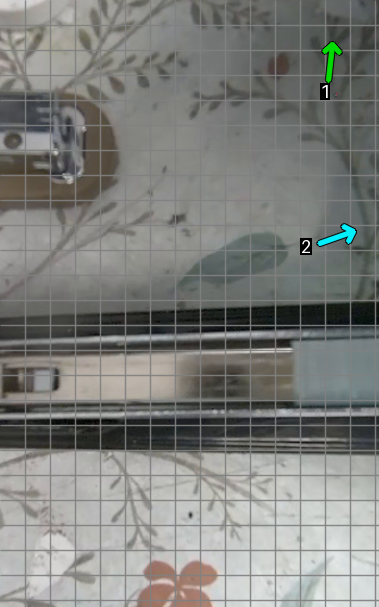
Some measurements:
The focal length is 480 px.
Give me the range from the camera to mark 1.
approx. 13.4 cm
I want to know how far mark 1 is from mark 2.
approx. 4.9 cm
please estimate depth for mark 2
approx. 12.6 cm
